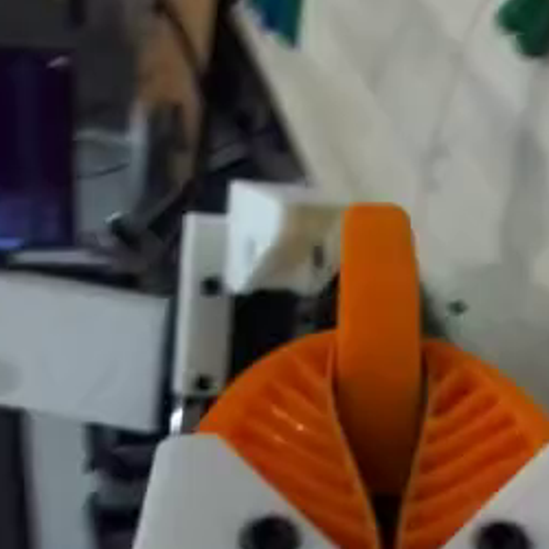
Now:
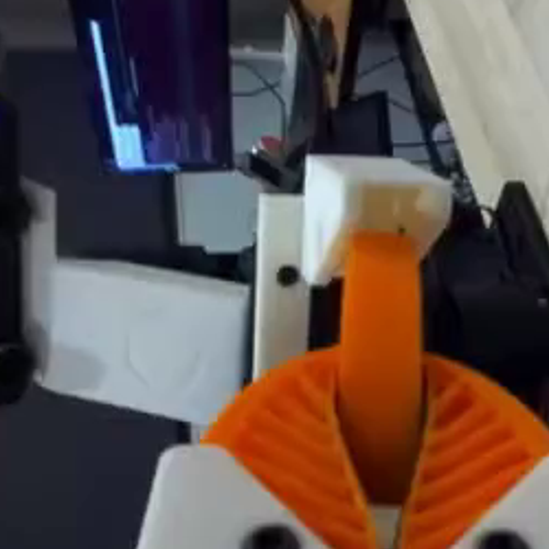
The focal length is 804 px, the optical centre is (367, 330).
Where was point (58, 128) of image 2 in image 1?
out of view
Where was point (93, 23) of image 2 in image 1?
out of view
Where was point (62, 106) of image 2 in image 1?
out of view
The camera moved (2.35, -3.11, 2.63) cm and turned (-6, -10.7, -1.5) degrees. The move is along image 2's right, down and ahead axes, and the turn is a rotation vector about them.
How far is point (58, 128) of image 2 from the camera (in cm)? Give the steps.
In image 1: out of view, so can't triangulate
Depth ≈ 350.5 cm
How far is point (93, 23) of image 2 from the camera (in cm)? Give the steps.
In image 1: out of view, so can't triangulate
Depth ≈ 238.4 cm
